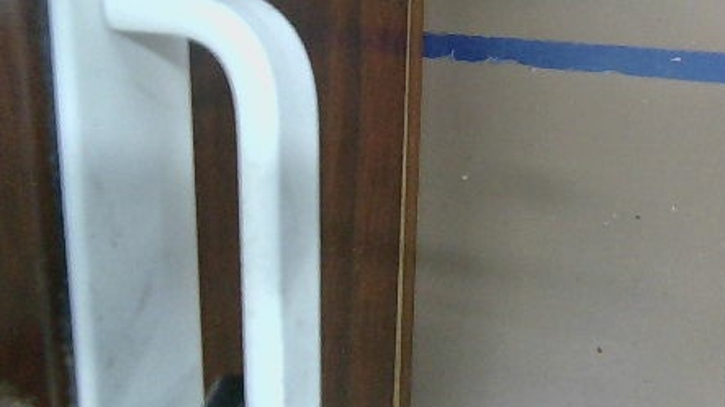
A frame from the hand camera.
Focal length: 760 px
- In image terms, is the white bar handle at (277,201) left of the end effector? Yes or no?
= yes
